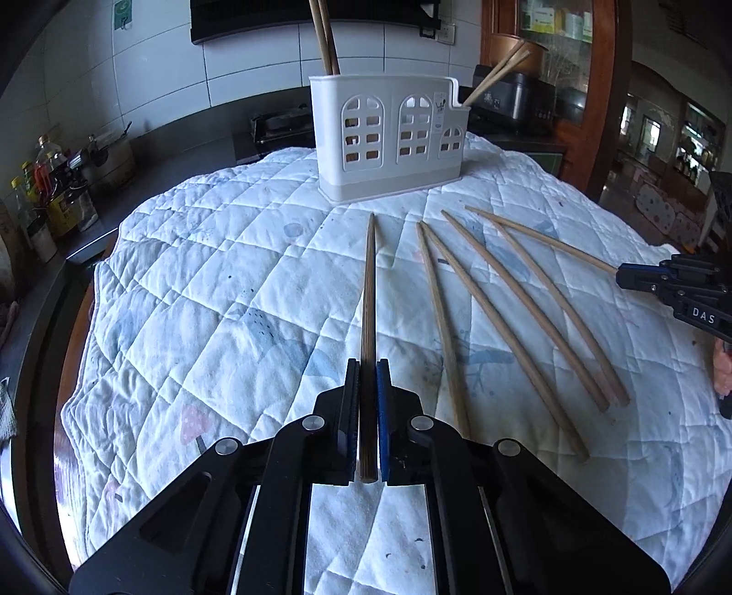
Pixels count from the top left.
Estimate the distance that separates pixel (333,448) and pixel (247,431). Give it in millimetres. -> 88 millimetres
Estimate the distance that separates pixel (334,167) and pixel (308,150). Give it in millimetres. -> 218 millimetres
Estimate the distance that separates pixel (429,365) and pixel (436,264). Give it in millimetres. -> 94 millimetres
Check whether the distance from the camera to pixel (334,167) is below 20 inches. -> Yes
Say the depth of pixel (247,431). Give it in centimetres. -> 13.2 centimetres
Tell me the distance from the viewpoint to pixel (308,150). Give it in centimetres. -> 43.8 centimetres
